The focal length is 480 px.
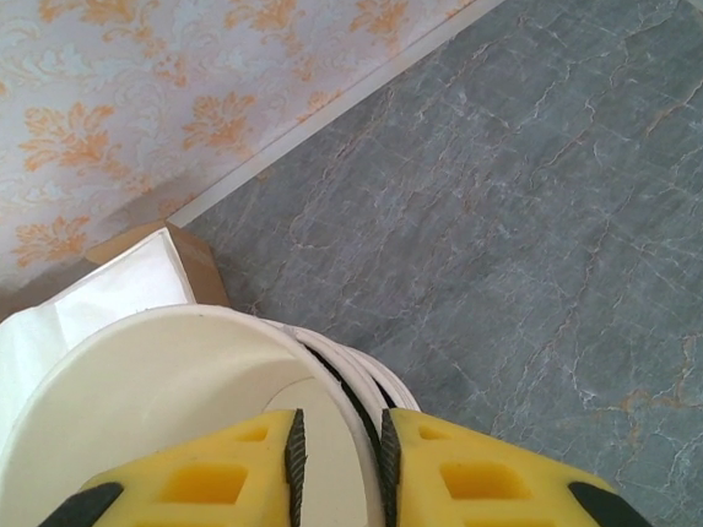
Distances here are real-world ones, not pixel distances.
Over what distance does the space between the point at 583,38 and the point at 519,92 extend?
0.195ft

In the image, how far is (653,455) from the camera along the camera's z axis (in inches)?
10.33

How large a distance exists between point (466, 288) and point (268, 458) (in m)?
0.247

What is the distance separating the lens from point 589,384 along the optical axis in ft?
0.908

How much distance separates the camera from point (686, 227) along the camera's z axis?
0.287 meters

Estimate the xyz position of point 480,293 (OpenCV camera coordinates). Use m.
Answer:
(0.080, 0.018, 0.301)

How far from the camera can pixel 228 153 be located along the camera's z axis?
35.8cm

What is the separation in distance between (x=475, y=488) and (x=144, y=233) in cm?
27.8

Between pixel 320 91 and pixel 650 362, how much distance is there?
28.1cm

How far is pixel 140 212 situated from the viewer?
1.163 feet

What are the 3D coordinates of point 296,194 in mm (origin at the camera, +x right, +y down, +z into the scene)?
(-40, -50, 342)

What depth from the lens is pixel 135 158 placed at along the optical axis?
1.022ft

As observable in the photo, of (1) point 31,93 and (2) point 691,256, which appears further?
(2) point 691,256

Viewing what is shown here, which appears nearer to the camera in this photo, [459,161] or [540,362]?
[540,362]

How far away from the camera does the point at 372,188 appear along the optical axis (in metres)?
0.332

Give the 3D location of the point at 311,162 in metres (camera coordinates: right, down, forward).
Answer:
(-0.030, -0.074, 0.346)

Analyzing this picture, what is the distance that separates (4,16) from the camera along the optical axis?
20.3 centimetres

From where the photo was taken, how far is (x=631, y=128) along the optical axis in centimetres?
30.8

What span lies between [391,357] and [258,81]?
20.2 cm

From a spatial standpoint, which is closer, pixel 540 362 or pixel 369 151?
pixel 540 362

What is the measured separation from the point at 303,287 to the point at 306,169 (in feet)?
0.285

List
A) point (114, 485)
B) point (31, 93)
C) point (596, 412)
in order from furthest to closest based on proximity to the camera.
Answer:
point (596, 412), point (31, 93), point (114, 485)

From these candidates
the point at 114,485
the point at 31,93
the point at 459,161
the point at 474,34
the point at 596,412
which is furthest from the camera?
the point at 474,34
